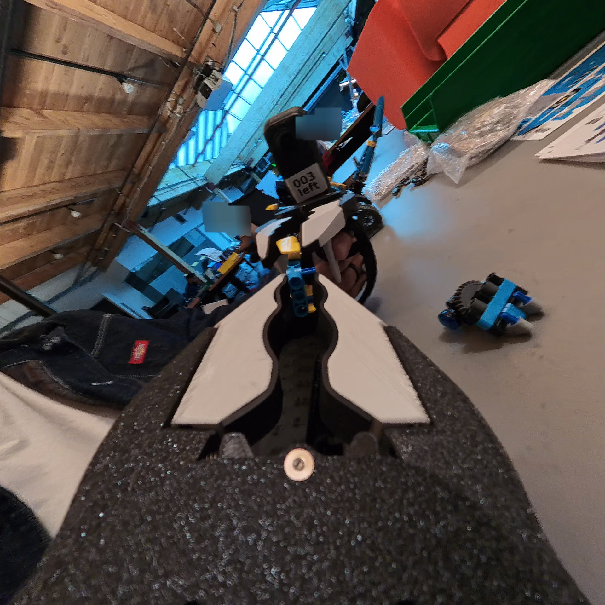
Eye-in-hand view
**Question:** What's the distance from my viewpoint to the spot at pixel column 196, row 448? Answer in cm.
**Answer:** 5.8

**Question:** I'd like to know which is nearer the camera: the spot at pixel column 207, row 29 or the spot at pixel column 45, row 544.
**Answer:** spot at pixel column 45, row 544

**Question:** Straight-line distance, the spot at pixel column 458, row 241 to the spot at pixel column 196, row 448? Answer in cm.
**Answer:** 30.5

